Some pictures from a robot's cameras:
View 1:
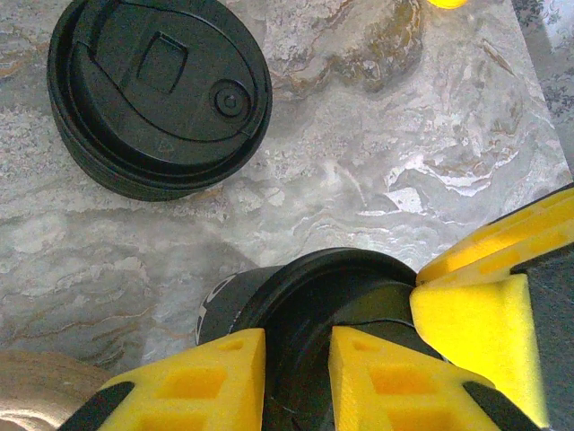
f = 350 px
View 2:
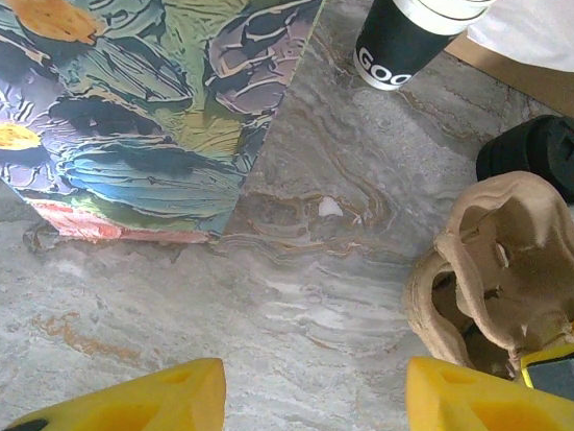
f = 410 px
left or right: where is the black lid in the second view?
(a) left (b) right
b
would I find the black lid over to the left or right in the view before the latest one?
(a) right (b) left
b
